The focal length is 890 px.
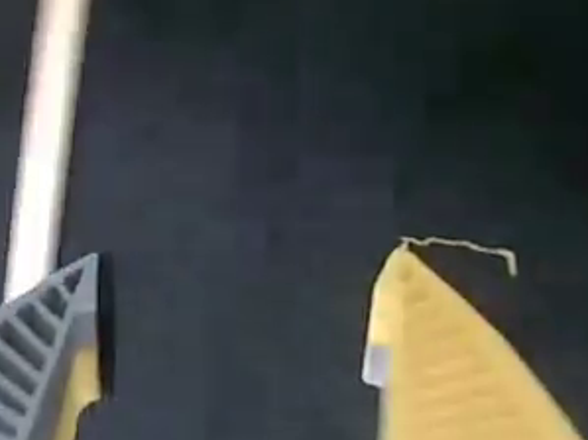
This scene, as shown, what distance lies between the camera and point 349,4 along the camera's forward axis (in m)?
0.161

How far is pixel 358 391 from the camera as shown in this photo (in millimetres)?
174

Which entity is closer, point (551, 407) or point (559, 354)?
point (551, 407)

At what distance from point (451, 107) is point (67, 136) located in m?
0.078

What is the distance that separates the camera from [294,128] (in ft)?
0.552

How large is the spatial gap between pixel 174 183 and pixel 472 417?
90 millimetres

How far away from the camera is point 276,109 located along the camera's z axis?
0.169 meters

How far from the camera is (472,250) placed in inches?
6.41

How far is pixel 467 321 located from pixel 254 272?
6.1cm

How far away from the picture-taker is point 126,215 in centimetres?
18.2

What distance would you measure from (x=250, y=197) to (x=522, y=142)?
0.049 meters

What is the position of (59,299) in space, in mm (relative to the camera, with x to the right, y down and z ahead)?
(-32, 11, 120)

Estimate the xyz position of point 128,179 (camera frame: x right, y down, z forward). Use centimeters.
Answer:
(-3.4, -0.8, 18.1)

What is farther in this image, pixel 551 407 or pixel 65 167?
pixel 65 167

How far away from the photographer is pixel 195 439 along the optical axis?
18.6cm

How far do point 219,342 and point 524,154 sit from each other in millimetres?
68

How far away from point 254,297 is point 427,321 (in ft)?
0.197

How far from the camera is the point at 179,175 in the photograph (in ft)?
0.581

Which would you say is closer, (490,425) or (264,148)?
(490,425)

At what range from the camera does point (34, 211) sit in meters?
0.190

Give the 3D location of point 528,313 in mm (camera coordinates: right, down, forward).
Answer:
(39, 15, 162)
